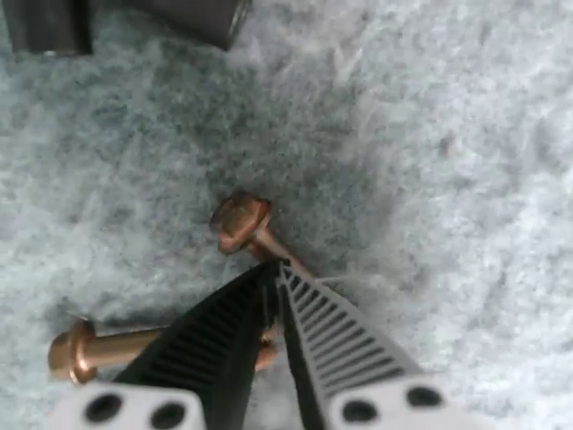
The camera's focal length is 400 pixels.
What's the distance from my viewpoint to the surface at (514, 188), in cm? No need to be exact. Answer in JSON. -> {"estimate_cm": 12}
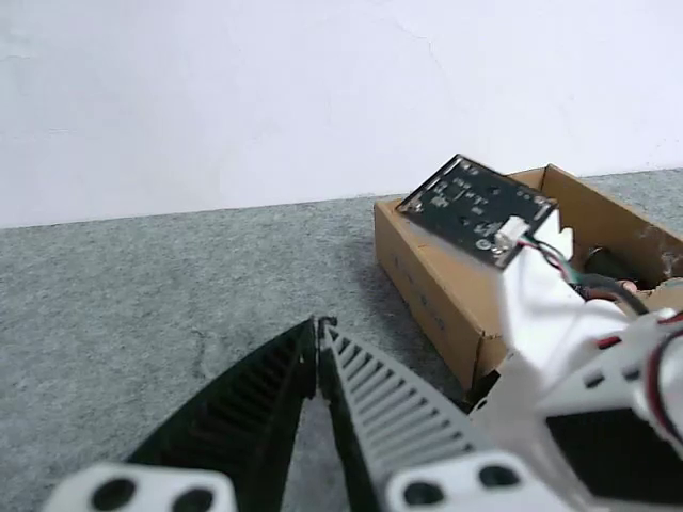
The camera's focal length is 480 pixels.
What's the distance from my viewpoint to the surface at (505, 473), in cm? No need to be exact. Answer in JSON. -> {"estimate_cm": 8}
